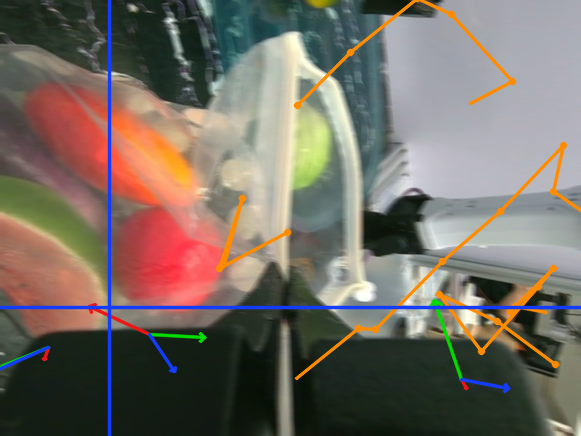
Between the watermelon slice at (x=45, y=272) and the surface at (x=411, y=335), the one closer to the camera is the watermelon slice at (x=45, y=272).
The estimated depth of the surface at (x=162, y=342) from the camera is three centimetres.
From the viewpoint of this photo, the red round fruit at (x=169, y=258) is twenty-four centimetres away.
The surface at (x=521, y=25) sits fifty-nine centimetres from the camera.
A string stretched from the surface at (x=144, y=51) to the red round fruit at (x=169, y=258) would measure nineteen centimetres.
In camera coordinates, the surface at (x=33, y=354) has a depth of three centimetres.
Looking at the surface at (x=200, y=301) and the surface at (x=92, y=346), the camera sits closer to the surface at (x=92, y=346).
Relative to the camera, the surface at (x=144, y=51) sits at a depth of thirty centimetres.
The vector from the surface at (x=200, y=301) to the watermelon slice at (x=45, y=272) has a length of ten centimetres.
